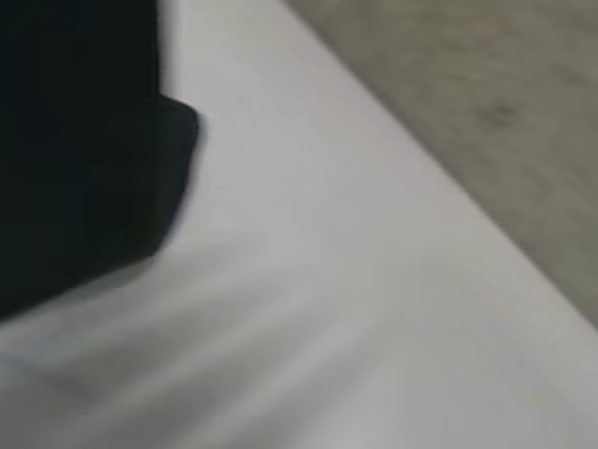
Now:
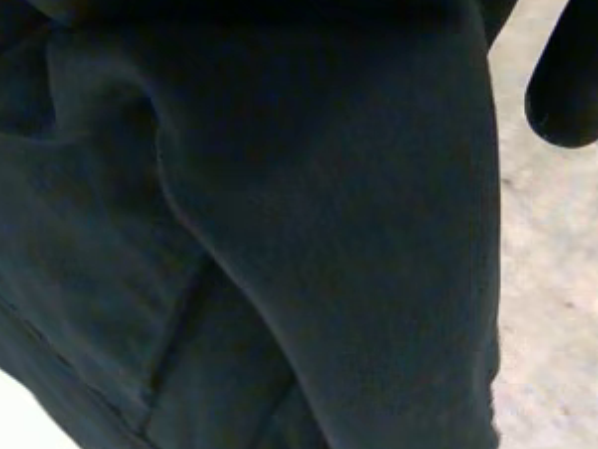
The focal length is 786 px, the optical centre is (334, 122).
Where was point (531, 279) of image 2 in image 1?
[542, 59]
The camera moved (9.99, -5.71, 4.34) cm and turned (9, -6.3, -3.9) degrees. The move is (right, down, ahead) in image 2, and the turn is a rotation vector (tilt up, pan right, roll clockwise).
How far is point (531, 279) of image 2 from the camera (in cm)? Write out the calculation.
In image 1: (542, 59)
Lens distortion: small
Without the rotation = (542, 59) rotated by (-9, 6.3, 3.9) degrees = (638, 201)
Disparity in x = 638 - 531 = 107 px
Pixels from centre = 638 - 334 = 304 px
Depth = (focal length · move right - pixels from centre · move ahead) / disparity = (786 · 9.99 - 304 · 4.34) / 107 = (7852.14 - 1319.36) / 107 = 6532.78 / 107 = 61.1 cm
